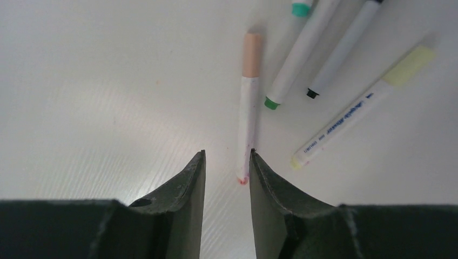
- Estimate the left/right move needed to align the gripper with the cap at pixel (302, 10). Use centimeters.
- 5.0 centimeters right
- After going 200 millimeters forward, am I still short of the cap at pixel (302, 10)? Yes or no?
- No
